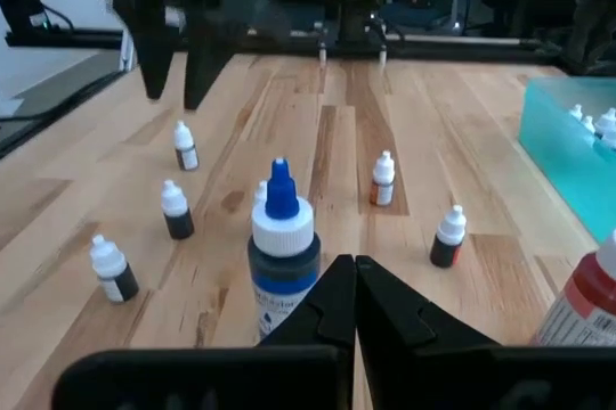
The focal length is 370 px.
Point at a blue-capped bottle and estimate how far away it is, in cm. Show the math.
Pixel: (284, 244)
Endpoints: (248, 251), (319, 240)
Span in pixels = √((319 - 248)² + (251 - 240)²) = 72 px
Physical span ≈ 3.3 cm
Depth = focal length · physical span / span in pixels = 370 · 3.3 / 72 = 17.0 cm
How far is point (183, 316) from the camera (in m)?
0.23
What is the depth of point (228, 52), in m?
0.32
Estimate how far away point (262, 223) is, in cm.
15.9
